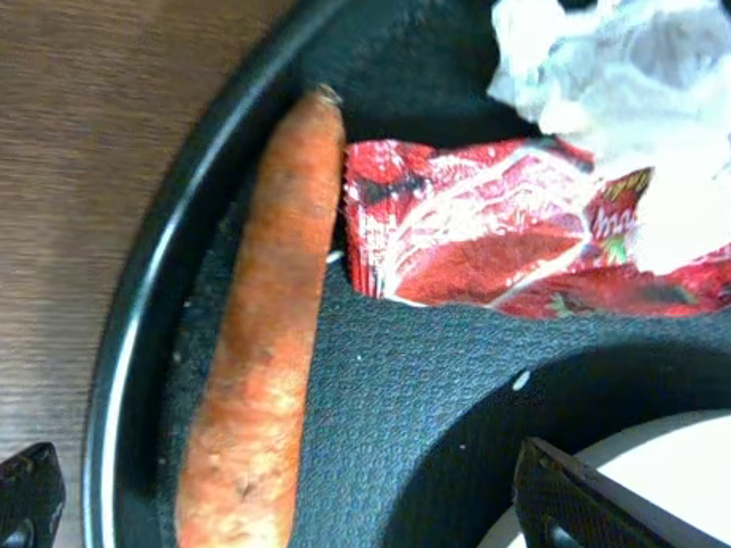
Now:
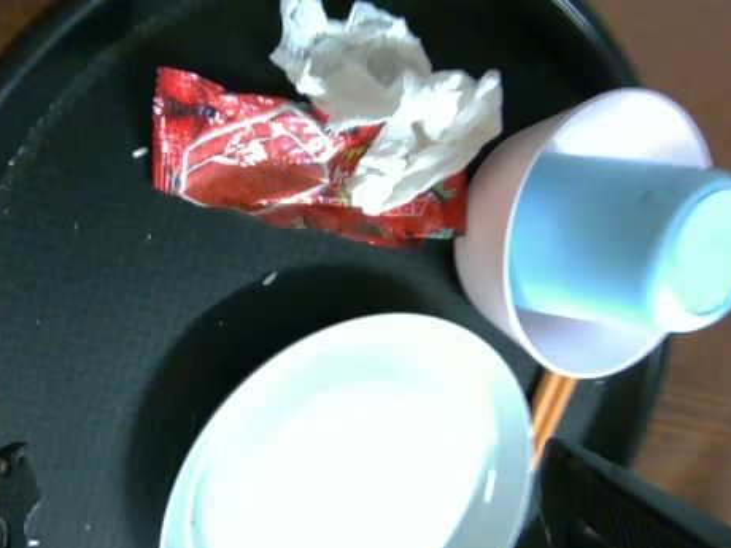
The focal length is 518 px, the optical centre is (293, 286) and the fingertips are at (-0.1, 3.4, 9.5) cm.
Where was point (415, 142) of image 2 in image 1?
out of view
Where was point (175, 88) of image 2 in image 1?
[370, 165]
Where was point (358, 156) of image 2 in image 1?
[632, 191]
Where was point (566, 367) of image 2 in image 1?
out of view
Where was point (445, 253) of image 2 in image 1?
out of view
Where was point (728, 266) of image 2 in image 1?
out of view
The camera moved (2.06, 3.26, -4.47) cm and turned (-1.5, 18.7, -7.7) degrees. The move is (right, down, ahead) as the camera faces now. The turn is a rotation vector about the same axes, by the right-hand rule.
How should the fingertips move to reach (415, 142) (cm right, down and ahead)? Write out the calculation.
In image 1: out of view, so can't triangulate
Depth ≈ 20.9 cm
Right of the camera = (x - centre x) * depth / focal length = (415 - 293) * 20.9 / 518 = 4.9 cm
Down from the camera = (y - centre y) * depth / focal length = (142 - 286) * 20.9 / 518 = -5.8 cm
Offset = (right, down, depth) - fingertips = (4.9, -5.8, 20.9) - (-0.1, 3.4, 9.5) = (5.0, -9.2, 11.4) cm
Would the fingertips close on that exact spot? no
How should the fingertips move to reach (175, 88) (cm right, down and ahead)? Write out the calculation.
In image 1: (370, 165)
Lens distortion: small
Without the rotation = (370, 165) rotated by (1.5, -18.7, 7.7) degrees = (217, 151)
Disparity in y = 151 - 88 = 63 px
Pixels from centre = 151 - 286 = -135 px
Depth = (focal length * move down - pixels from centre * move ahead) / disparity = (518 * 3.26 - (-135) * (-4.47)) / 63 = (1688.68 - 603.45) / 63 = 1085.23 / 63 = 17.2 cm
Right of the camera = (x - centre x) * depth / focal length = (175 - 293) * 17.2 / 518 = -3.9 cm
Down from the camera = (y - centre y) * depth / focal length = (88 - 286) * 17.2 / 518 = -6.6 cm
Offset = (right, down, depth) - fingertips = (-3.9, -6.6, 17.2) - (-0.1, 3.4, 9.5) = (-3.8, -10.0, 7.7) cm
Would the fingertips close on that exact spot? no
